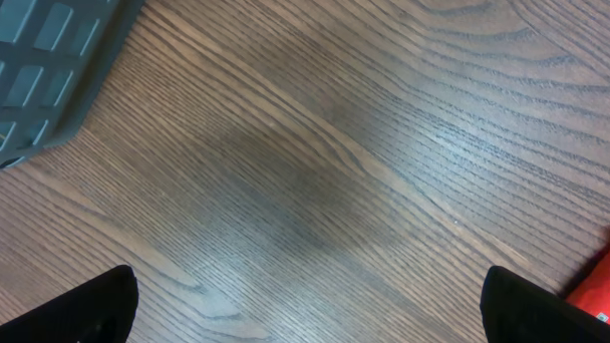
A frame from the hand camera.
Seen from the camera, the point at [462, 13] lies at a depth of 0.211 m.
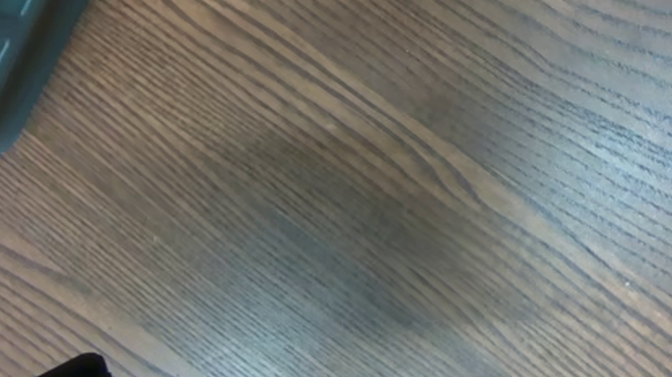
Seen from the camera, the point at [204, 93] lies at a depth of 0.247 m.
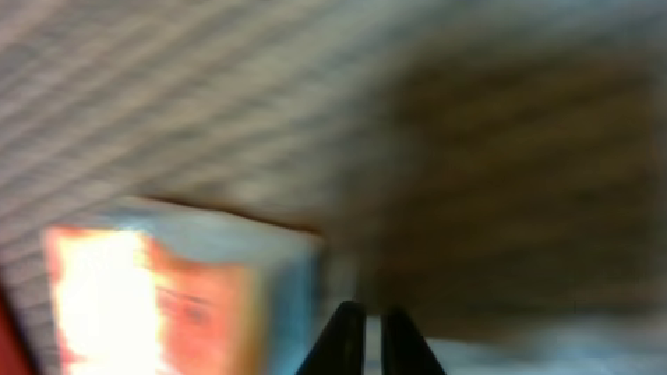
Seen from the camera, the point at [567, 141] lies at a depth of 0.078 m.
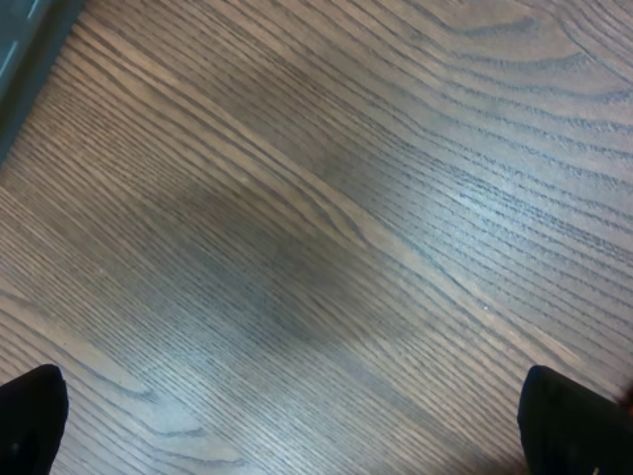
Seen from the camera, the point at [131, 416] lies at a depth of 0.255 m.
